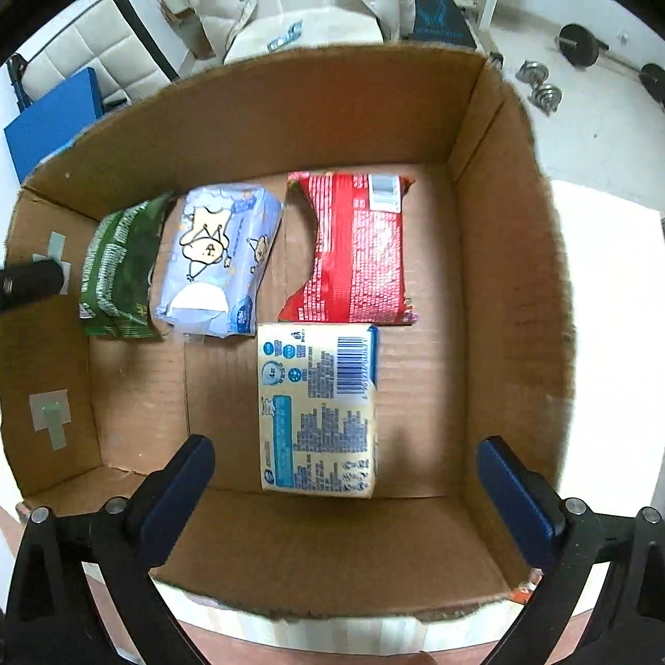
To tow the red pack near column 356, row 251 over to the light blue tissue pack near column 216, row 256, which way should the robot drag it, left or right?
Answer: left
Sweeping a vertical line from the image's left edge toward its right, would it reach the red pack near column 356, row 251 before the light blue tissue pack near column 216, row 256?
Answer: no
The green pack near column 116, row 271 sits toward which compass direction, west or east, if this photo was taken with the camera level and looking south?
Answer: east
In a left-right flipped copy of this picture, which side would the green pack near column 116, row 271 be on relative to the pale yellow tissue pack near column 318, row 408, right or left?
Answer: right
